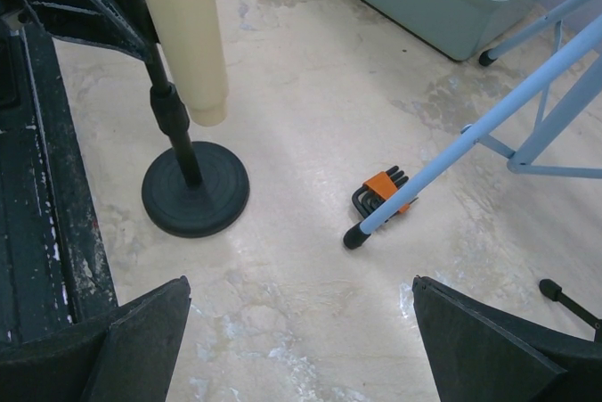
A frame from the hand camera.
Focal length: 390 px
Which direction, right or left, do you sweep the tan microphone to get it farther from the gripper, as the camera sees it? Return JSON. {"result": "left"}
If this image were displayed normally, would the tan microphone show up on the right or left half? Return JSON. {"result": "left"}
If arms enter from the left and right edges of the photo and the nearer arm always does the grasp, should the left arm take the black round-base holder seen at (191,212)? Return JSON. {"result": "yes"}
